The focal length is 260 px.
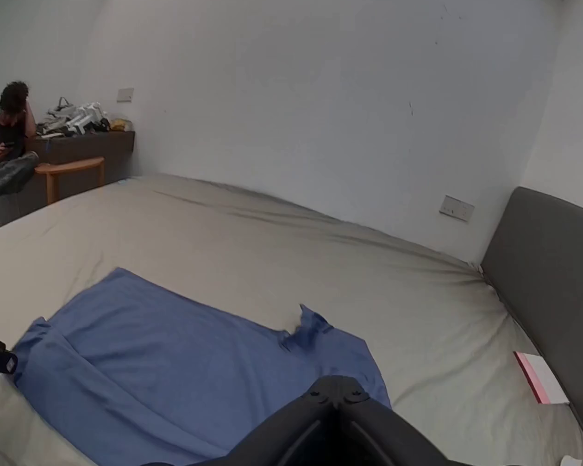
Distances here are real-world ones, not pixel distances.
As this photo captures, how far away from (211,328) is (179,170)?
4.251 ft

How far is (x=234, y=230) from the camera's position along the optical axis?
0.952 m

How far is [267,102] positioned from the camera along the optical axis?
4.149 feet

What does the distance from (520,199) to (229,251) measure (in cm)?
127.4

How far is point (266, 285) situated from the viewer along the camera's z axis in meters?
0.666

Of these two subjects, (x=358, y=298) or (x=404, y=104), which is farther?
(x=404, y=104)

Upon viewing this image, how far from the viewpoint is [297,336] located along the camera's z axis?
0.486m

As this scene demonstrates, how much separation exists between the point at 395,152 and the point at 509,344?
38.10 inches

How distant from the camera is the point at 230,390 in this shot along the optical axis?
36.8 cm

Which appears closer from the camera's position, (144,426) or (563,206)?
(144,426)

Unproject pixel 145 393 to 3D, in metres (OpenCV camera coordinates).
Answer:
(-0.244, 0.236, 0.325)

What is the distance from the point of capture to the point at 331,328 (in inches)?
21.04

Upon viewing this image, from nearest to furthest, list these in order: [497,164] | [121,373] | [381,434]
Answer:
[381,434] < [121,373] < [497,164]

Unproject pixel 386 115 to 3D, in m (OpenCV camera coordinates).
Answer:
(0.426, -0.573, 1.128)

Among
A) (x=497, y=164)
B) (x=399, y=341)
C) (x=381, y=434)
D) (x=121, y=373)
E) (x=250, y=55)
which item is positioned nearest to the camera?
(x=381, y=434)

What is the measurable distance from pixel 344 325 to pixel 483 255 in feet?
3.572

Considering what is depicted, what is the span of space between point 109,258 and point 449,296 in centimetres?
109.0

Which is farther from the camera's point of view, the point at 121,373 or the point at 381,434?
the point at 121,373

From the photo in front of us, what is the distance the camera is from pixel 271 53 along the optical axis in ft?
3.874

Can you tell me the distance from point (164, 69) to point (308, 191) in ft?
4.026

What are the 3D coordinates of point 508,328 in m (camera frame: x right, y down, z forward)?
(0.744, 0.316, 0.649)

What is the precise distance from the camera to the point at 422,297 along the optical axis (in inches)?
29.67

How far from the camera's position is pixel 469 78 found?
0.940 meters
